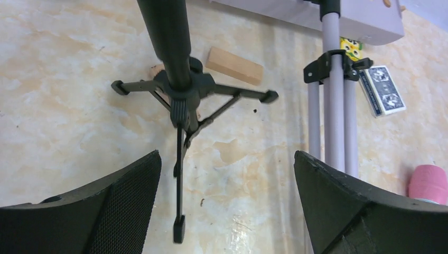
[request] If the two objects were slid sideways until they lined up along the camera's line of sight, which would be blocked from view, the blue playing-card deck located at (384, 98) or the small black mic tripod located at (187, 84)?
[reply] the blue playing-card deck
[request] If the aim is to nudge the small black mic tripod located at (187, 84) so it ends up further from the yellow owl toy located at (353, 47), should the gripper contact the small black mic tripod located at (187, 84) on its right or left side from the camera's perspective?
[reply] right
[request] Cropping slivers off the image's lower edge, which object is lost sooner, the blue playing-card deck located at (384, 98) or the yellow owl toy located at (353, 47)?
[reply] the blue playing-card deck
[request] Suppose the yellow owl toy located at (353, 47) and a cup placed at the exact middle of the image trade positions. Which way does the cup travel, right or left?
[reply] right
[request] Would a gripper moving from the blue playing-card deck located at (384, 98) to the small black mic tripod located at (187, 84) need to go rightward in the frame?
[reply] no
[request] If someone blew on the blue playing-card deck located at (384, 98) from the side facing away from the middle of the photo, which way would it drift in the image, left or right?
[reply] left
